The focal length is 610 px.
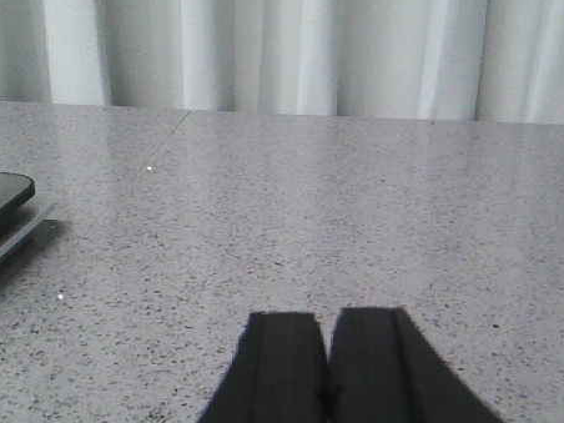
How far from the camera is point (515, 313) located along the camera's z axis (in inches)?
12.65

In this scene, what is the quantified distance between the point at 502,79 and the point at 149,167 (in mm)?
407

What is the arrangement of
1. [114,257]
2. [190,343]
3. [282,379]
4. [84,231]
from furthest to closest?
[84,231], [114,257], [190,343], [282,379]

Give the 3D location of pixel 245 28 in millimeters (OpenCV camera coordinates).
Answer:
(-41, -205, 683)

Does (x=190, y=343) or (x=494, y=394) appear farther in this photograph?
(x=190, y=343)

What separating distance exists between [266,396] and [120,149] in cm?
50.4

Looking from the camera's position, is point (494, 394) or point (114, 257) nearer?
point (494, 394)

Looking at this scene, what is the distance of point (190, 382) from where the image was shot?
27.0 centimetres

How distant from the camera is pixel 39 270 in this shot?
0.357 m

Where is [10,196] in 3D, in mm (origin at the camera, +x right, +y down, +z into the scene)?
(-154, -9, 360)

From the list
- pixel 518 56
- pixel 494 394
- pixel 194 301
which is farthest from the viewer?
pixel 518 56

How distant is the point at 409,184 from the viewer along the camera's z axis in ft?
1.628

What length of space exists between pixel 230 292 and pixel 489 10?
479 mm

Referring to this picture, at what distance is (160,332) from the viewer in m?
0.303

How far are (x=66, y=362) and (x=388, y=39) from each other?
1.679 feet

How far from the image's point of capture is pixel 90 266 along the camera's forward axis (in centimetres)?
36.1

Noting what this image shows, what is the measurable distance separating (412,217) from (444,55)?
0.302 metres

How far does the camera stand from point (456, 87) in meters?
0.678

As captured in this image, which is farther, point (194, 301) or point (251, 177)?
point (251, 177)

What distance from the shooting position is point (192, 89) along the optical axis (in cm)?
70.0

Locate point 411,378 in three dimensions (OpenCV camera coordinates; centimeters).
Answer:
(1.8, 2.3, 8.6)

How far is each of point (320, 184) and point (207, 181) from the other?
90mm

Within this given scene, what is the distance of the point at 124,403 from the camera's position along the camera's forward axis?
0.259 m
